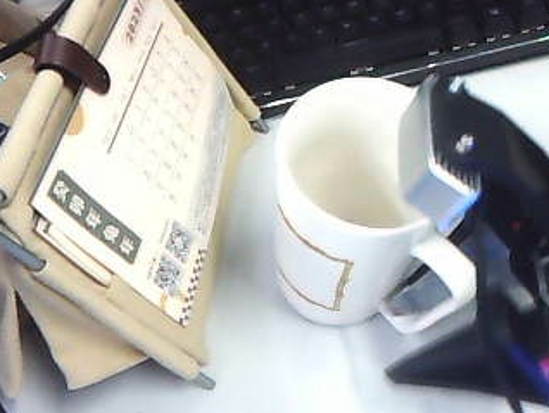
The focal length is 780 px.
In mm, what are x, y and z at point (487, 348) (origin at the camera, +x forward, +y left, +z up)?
(326, -89, -59)

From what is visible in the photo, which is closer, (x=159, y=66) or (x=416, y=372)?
(x=416, y=372)

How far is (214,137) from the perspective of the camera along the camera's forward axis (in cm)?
47.7

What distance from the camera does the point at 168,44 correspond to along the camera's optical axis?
1.481 feet

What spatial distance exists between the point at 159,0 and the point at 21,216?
6.58 inches

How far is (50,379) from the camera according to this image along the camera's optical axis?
451 millimetres

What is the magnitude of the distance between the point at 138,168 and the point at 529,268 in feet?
0.67

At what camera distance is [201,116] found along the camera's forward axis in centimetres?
46.6

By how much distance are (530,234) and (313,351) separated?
151 millimetres

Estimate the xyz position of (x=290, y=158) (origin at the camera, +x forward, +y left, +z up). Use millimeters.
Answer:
(346, -7, 21)

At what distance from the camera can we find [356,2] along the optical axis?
0.55 metres

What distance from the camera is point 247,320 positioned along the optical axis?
1.487ft

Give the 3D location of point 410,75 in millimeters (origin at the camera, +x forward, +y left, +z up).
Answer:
(528, -93, 90)

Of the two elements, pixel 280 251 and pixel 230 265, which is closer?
pixel 280 251

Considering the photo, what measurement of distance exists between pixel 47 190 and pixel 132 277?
0.07 m

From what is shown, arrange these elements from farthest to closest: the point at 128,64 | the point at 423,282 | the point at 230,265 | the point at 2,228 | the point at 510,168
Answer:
the point at 230,265, the point at 128,64, the point at 423,282, the point at 2,228, the point at 510,168

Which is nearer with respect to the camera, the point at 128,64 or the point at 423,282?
the point at 423,282

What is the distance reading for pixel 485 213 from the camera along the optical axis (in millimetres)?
340

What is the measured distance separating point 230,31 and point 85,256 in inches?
9.41

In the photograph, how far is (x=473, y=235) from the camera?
0.34 metres

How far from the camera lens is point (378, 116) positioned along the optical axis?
34.7 cm

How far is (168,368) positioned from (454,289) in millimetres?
158

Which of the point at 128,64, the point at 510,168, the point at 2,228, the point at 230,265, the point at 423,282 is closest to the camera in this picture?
the point at 510,168
